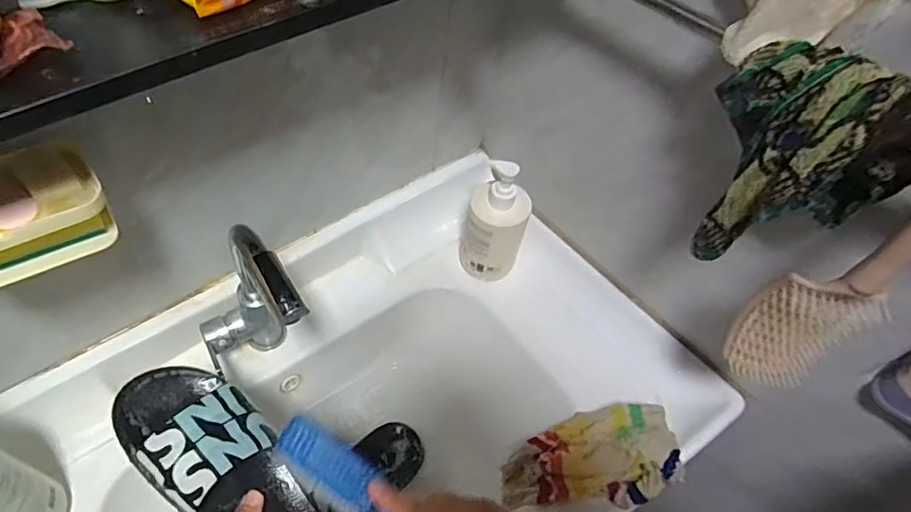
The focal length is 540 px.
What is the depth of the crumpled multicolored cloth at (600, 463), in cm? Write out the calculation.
Edge pixels: (502, 465), (680, 464)
Actual size: about 19.4 cm
Size in the image = sqrt((680 - 502)^2 + (465 - 464)^2) = 178 px
Distance from the camera = focal length * actual size / size in the image = 540 * 19.4 / 178 = 58.9 cm
